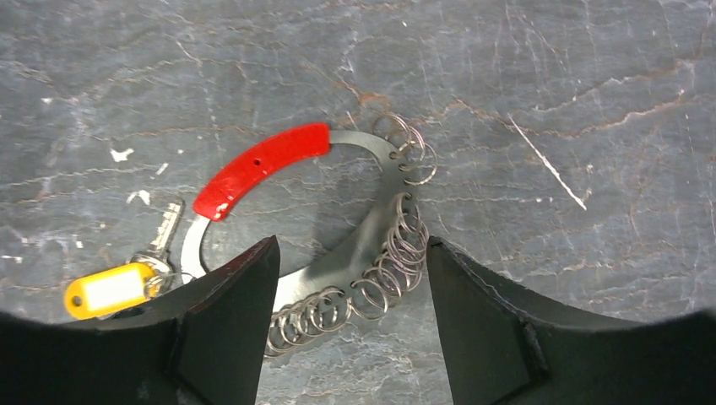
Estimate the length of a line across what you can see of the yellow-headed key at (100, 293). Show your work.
True span ≈ 4.7 cm
Edges: (65, 305), (150, 278)
Span in the image = √((150 - 65)² + (305 - 278)²) = 89 px
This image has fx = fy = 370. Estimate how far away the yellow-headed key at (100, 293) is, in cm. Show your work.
Distance = focal length · true span / span in the image = 370 · 4.7 / 89 = 19.5 cm
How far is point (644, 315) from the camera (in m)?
0.208
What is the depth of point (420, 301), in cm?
20.0
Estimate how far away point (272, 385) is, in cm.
19.7
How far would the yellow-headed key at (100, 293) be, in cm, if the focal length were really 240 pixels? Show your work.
Distance = focal length · true span / span in the image = 240 · 4.7 / 89 = 12.7 cm
